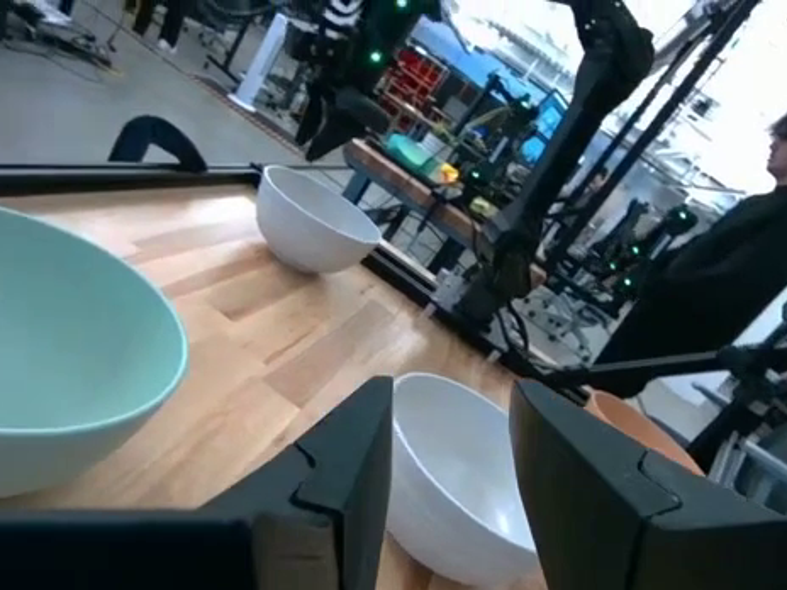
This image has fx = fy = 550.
Question: What direction, left or right, puts the gripper in line with the green bowl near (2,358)?
Answer: left

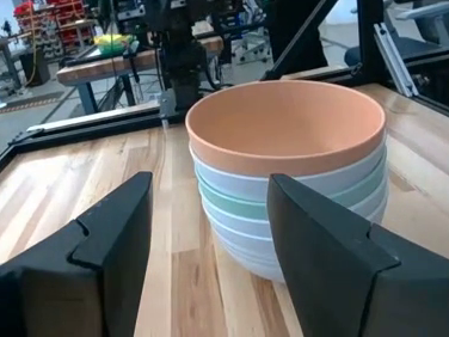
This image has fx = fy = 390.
Question: What direction, left or right, puts the gripper in line with the salmon-orange bowl near (288,129)?
Answer: right

